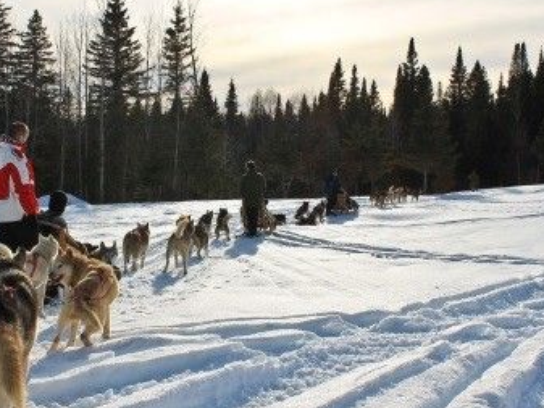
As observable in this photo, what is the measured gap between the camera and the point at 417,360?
20.4ft

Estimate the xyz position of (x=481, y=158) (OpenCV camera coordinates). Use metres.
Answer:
(16.66, -3.62, 58.11)

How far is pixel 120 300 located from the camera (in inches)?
352

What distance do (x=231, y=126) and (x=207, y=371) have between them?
6762cm

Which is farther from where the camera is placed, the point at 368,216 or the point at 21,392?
the point at 368,216

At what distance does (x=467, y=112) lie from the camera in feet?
196

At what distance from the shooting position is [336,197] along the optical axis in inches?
931

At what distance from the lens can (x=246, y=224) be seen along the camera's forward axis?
1687cm

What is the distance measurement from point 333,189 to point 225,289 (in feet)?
46.9

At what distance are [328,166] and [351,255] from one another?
131 feet

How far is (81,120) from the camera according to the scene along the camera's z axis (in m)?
37.8

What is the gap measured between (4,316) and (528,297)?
757 cm

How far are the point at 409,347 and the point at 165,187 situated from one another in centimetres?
3266

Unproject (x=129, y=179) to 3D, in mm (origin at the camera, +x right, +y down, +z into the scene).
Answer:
(-7934, -1355, 38874)

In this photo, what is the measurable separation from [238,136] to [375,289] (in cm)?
6401

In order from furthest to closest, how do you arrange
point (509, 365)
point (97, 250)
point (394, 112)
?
point (394, 112) > point (97, 250) > point (509, 365)

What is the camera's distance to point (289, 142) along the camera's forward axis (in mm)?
50775

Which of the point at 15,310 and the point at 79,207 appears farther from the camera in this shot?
the point at 79,207

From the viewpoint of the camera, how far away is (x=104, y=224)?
60.3ft

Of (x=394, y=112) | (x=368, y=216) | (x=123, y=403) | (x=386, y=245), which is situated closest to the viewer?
(x=123, y=403)

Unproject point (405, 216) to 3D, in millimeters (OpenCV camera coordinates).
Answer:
(4344, 420, 23539)

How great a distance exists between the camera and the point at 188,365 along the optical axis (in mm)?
5914

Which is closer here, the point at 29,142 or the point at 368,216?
the point at 368,216
